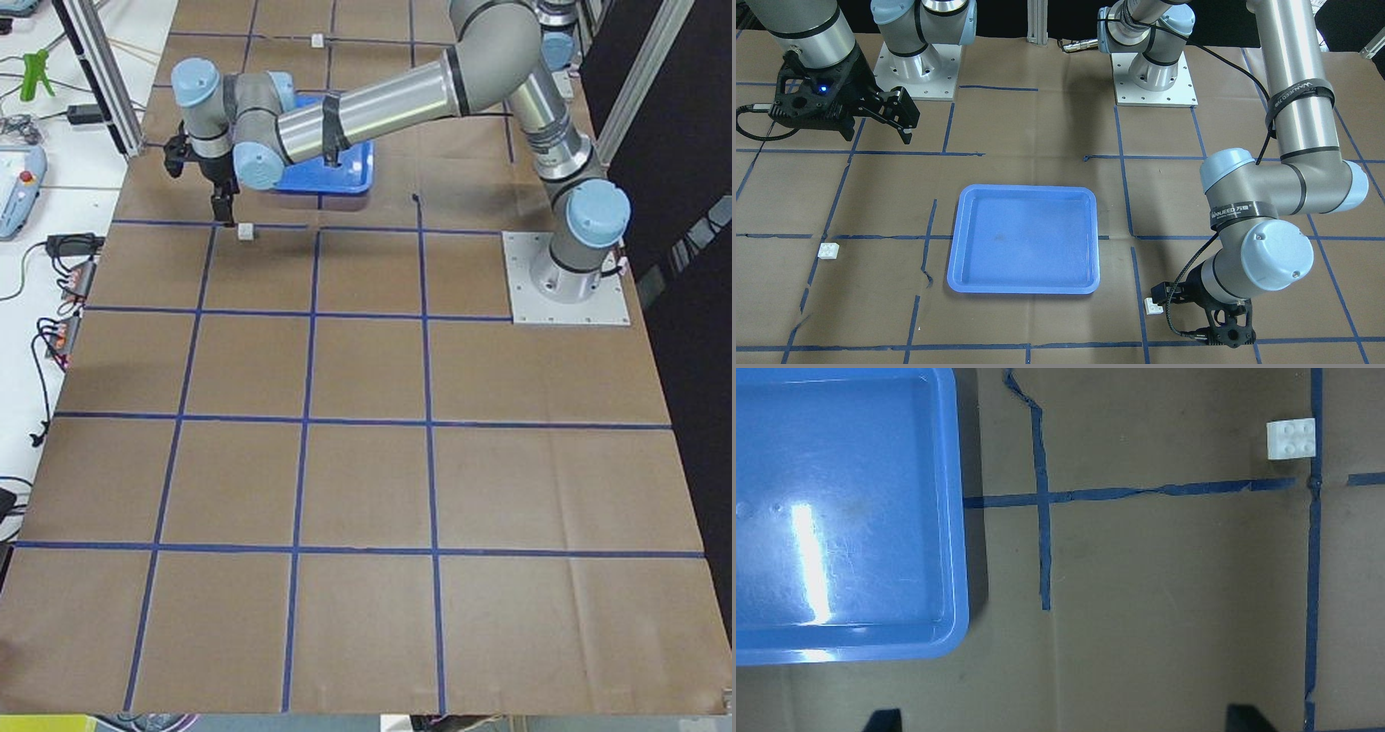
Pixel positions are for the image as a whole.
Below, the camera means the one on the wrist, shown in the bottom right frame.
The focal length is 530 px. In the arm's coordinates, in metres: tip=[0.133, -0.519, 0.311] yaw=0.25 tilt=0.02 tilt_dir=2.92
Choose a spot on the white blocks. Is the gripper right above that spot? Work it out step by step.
White blocks: at (1290, 439)
Going straight down, the gripper lands at: (1042, 563)
Error right in the picture: about 0.205 m
Error up in the picture: about 0.104 m
Picture right, in the arm's axes = (cos(yaw), sin(yaw)) = (cos(0.25), sin(0.25)) = (0.969, 0.247)
Picture up, in the arm's axes = (-sin(yaw), cos(yaw)) = (-0.247, 0.969)
Move = error right * picture right + error up * picture up = 0.205 * (0.969, 0.247) + 0.104 * (-0.247, 0.969) = (0.173, 0.151) m
New position = tip + move = (0.133, -0.519) + (0.173, 0.151) = (0.306, -0.368) m
Length of the move = sqrt(0.173^2 + 0.151^2) = 0.230 m
Lined up (within 0.02 m)? 0.230 >= 0.02, so no
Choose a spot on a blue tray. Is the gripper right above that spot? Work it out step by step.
Blue tray: at (883, 425)
Going straight down, the gripper lands at: (1042, 563)
Error right in the picture: about -0.137 m
Error up in the picture: about 0.124 m
Picture right, in the arm's axes = (cos(yaw), sin(yaw)) = (cos(0.25), sin(0.25)) = (0.969, 0.247)
Picture up, in the arm's axes = (-sin(yaw), cos(yaw)) = (-0.247, 0.969)
Move = error right * picture right + error up * picture up = -0.137 * (0.969, 0.247) + 0.124 * (-0.247, 0.969) = (-0.163, 0.086) m
New position = tip + move = (0.133, -0.519) + (-0.163, 0.086) = (-0.030, -0.433) m
Length of the move = sqrt((-0.163)^2 + 0.086^2) = 0.184 m
Lined up (within 0.02 m)? 0.184 >= 0.02, so no
